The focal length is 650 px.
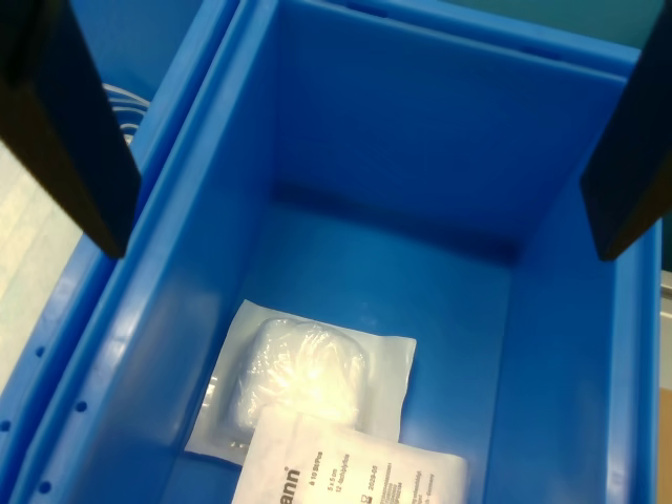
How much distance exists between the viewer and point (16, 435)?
0.516 feet

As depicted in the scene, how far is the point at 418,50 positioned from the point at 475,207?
0.306 ft

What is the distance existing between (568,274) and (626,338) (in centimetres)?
5.8

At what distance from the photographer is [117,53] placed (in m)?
0.302

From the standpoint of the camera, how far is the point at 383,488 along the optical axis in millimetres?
241

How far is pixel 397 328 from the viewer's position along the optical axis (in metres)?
0.305

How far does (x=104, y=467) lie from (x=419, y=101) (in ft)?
0.573

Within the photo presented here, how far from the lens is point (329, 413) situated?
260 mm

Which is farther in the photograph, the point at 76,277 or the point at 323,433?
the point at 323,433

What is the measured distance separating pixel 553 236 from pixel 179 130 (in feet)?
0.526

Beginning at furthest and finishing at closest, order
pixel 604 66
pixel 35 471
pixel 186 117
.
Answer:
pixel 604 66
pixel 186 117
pixel 35 471

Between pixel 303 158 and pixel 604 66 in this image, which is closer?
pixel 604 66

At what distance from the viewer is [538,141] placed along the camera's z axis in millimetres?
264

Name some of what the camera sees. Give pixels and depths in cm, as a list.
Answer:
- blue bin (421, 189): 30.7 cm
- puffy-centred white packet (303, 379): 26.2 cm

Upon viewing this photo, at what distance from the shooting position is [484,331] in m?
0.309

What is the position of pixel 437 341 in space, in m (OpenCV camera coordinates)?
(0.046, 0.043, 0.304)

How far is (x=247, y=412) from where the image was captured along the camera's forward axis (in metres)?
0.258

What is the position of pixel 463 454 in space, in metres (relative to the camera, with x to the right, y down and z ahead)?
(0.053, 0.087, 0.280)
